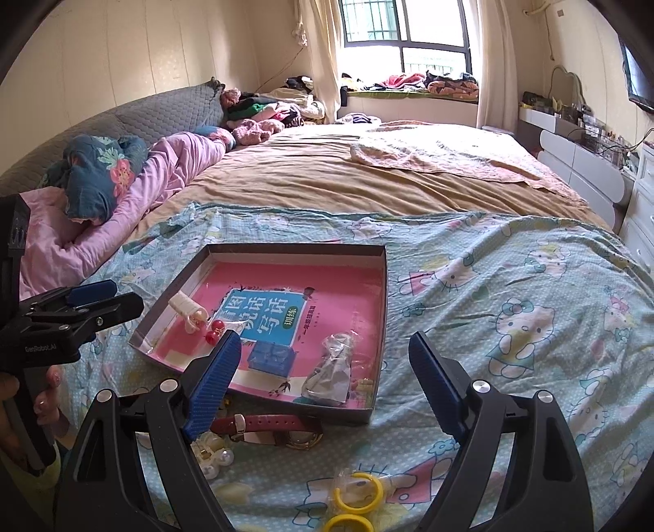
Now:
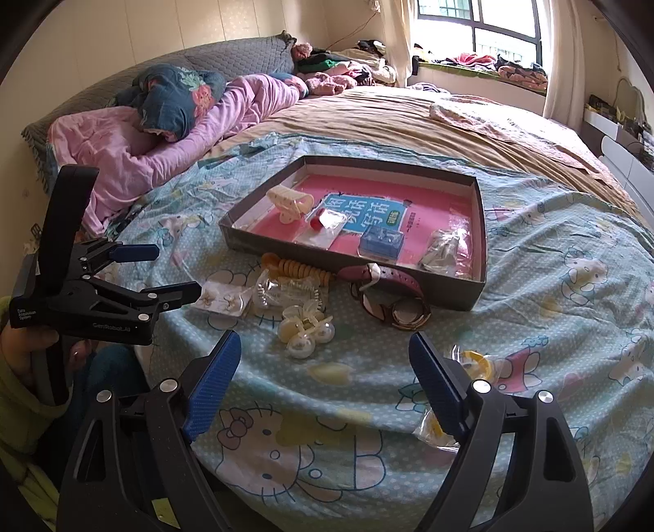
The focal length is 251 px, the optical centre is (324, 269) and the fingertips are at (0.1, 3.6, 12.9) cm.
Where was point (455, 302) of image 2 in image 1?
[348, 421]
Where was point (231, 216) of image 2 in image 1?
[140, 331]
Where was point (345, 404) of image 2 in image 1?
[248, 518]
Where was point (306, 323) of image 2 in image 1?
[205, 454]
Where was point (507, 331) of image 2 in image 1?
[412, 439]
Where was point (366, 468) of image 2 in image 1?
out of view
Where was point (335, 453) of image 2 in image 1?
out of view
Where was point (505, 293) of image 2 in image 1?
[415, 391]
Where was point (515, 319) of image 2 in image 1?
[423, 423]
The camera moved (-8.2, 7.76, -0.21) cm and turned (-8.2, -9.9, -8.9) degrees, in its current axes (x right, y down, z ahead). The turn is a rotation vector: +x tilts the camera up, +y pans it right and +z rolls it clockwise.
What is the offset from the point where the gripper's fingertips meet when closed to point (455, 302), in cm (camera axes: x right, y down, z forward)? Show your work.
In image 1: (348, 421)
Lens distortion: too large to triangulate
Depth ≈ 20.2 cm
Right of the camera ≈ 11.8 cm
Down from the camera ≈ 3.0 cm
Offset = (right, down, depth) − fingertips = (11.8, 3.0, 20.2) − (0.1, 3.6, 12.9) = (11.7, -0.6, 7.3) cm
Between the fingers? no
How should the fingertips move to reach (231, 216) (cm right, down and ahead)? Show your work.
In image 1: (140, 331)
Lens distortion: too large to triangulate
Depth ≈ 31.0 cm
Right of the camera ≈ -12.3 cm
Down from the camera ≈ -7.0 cm
Offset = (right, down, depth) − fingertips = (-12.3, -7.0, 31.0) − (0.1, 3.6, 12.9) = (-12.4, -10.6, 18.1) cm
Between the fingers? no
